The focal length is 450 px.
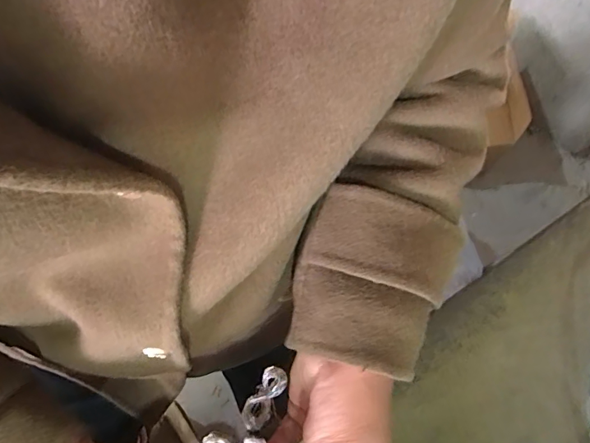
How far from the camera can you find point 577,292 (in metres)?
0.37

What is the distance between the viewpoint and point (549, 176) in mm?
1235

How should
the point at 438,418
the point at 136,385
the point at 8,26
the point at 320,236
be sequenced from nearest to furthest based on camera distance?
the point at 8,26, the point at 320,236, the point at 438,418, the point at 136,385

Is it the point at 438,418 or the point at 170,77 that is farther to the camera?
the point at 438,418

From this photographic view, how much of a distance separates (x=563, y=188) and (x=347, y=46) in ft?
4.12

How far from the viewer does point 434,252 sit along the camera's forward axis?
26.4 centimetres

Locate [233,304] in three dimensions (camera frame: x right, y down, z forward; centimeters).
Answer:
(-3.7, 5.1, 26.3)

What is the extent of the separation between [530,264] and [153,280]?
31.4 centimetres

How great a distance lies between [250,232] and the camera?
200 millimetres

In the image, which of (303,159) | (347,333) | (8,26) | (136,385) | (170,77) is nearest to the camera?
(8,26)

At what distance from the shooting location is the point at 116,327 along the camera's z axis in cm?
21.7

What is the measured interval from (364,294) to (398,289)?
0.02 metres

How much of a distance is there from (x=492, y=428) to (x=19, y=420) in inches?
12.47

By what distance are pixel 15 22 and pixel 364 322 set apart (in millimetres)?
197

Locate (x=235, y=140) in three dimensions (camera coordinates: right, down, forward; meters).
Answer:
(-0.026, -0.034, 0.198)

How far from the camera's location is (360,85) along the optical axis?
0.17 metres

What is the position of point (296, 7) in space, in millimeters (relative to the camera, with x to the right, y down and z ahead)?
(0, -76, 169)

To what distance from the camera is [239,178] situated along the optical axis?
0.659ft

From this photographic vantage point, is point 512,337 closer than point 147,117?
No

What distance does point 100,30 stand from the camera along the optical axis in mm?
128

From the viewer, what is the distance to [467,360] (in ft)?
1.14

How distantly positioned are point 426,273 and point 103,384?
315 millimetres

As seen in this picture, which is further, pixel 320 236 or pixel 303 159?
pixel 320 236
